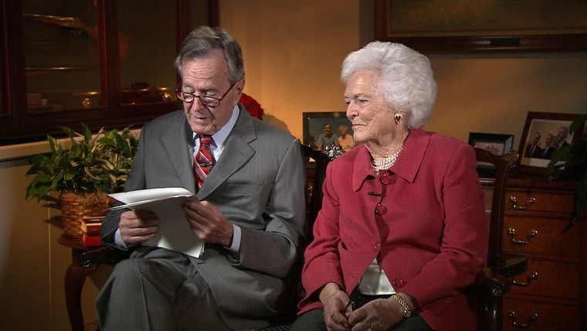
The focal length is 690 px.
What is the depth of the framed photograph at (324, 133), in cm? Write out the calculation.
Edge pixels: (302, 131), (352, 131)
Physical size ≈ 25.9 cm
Size in pixels = 352 − 302 = 50 px
Depth = focal length × physical size / size in pixels = 690 × 25.9 / 50 = 357.4 cm
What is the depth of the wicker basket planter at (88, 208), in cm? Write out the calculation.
Edge pixels: (60, 204), (111, 204)
Physical size ≈ 19.1 cm
Size in pixels = 111 − 60 = 51 px
Depth = focal length × physical size / size in pixels = 690 × 19.1 / 51 = 258.4 cm
